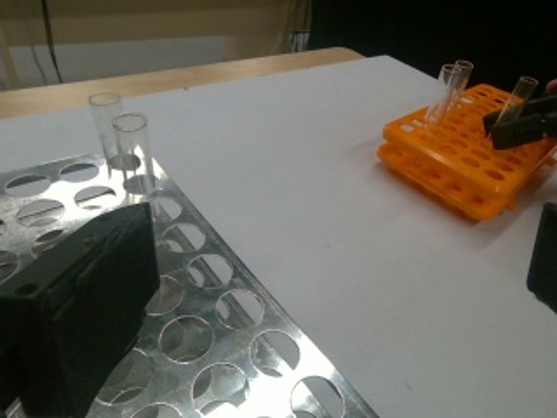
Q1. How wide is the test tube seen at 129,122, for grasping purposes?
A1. About 1.3 cm

